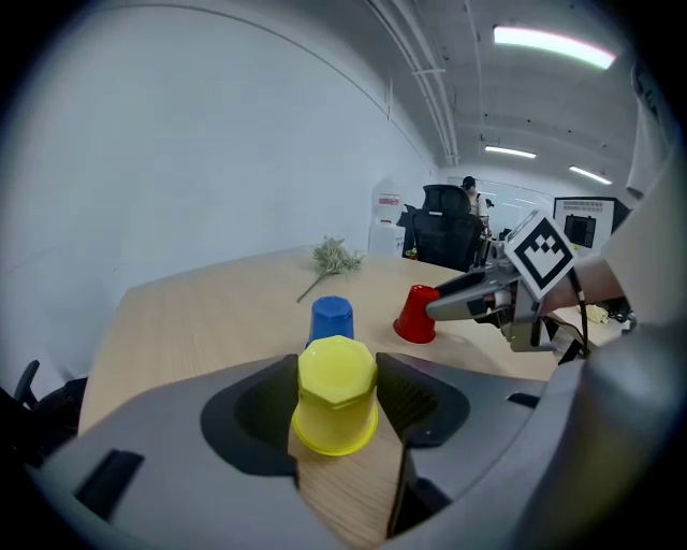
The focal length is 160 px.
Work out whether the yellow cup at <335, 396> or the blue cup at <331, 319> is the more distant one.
The blue cup
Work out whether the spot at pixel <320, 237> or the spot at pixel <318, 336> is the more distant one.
The spot at pixel <320, 237>
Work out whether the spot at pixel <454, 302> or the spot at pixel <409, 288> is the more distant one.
The spot at pixel <409, 288>
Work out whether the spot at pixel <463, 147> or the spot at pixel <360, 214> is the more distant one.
The spot at pixel <463, 147>
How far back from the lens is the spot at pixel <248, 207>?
About 27.1 inches
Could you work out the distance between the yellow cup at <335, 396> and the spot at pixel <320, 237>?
About 43.9 inches
